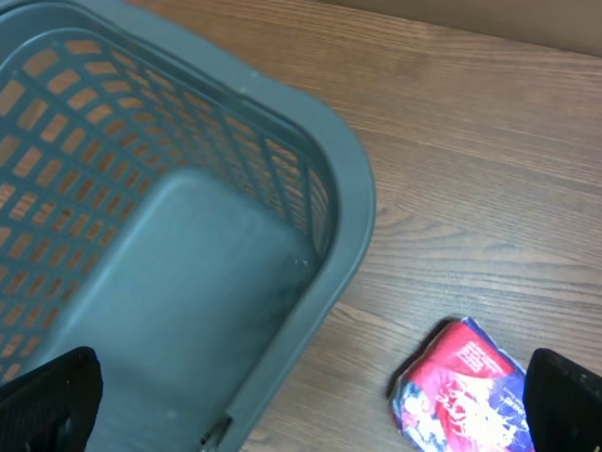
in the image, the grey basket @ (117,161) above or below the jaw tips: above
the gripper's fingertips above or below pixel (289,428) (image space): above
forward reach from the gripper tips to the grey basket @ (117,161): 0.33 m
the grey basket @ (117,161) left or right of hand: left
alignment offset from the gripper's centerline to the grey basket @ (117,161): left: 0.19 m, down: 0.05 m
